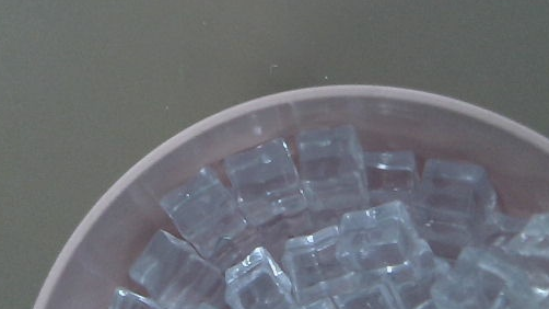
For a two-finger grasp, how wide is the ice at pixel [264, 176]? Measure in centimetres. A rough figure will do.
about 2 cm

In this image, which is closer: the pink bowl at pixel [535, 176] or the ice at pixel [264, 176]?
the pink bowl

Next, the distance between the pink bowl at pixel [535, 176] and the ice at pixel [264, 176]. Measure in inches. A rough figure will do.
about 3 in

